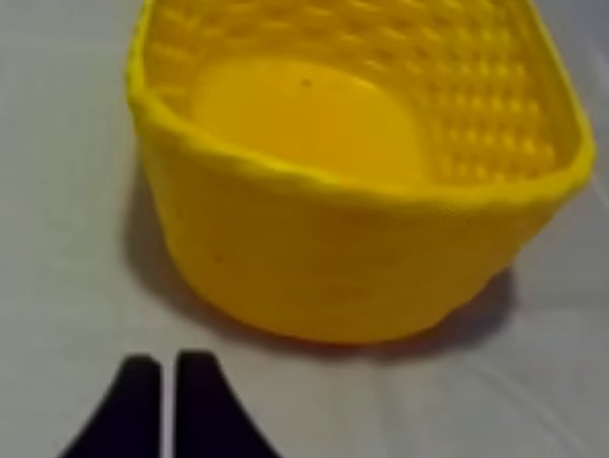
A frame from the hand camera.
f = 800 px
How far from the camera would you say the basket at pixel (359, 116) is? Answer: 42.9 cm
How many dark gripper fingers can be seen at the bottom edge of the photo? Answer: Two fingers
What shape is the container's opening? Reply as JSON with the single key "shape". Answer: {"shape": "rounded rectangle"}
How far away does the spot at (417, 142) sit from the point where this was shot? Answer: 42.2 cm
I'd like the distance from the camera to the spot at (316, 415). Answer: 30.0 cm
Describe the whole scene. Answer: A yellow basket with a bumpy, woven-looking inner wall sits on a pale, slightly wrinkled surface, and it looks empty. Two dark gripper fingers point up from the bottom edge of the slightly blurry picture, close together with a narrow gap between them.
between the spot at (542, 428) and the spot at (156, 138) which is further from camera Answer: The spot at (542, 428)
